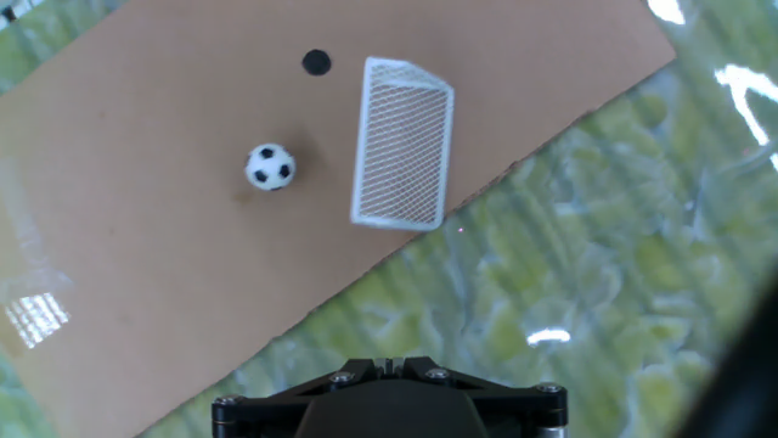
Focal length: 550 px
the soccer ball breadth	0.035 meters
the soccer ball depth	0.402 meters
